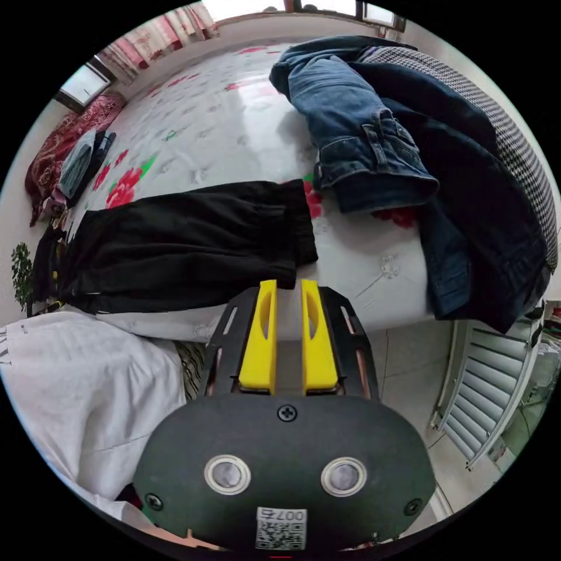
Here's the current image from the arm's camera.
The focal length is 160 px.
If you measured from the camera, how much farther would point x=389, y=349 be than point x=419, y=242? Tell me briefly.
Approximately 84.1 cm.
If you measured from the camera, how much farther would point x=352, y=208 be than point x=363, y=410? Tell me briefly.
Approximately 14.5 cm.
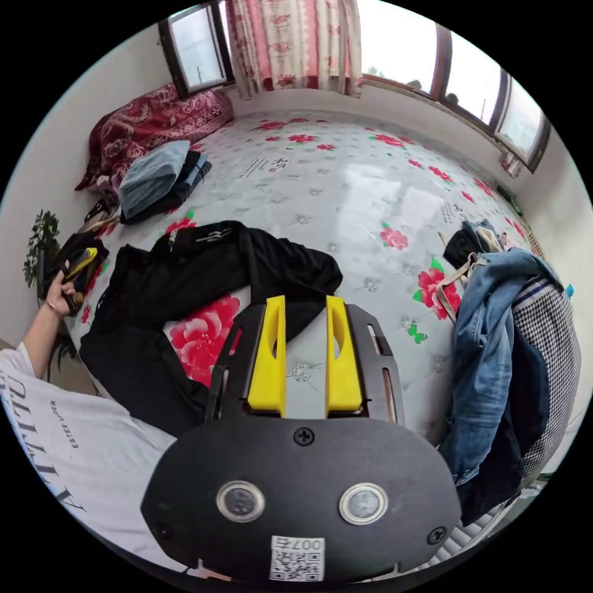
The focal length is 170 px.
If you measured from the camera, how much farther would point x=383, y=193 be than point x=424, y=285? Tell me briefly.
Approximately 12.7 cm.
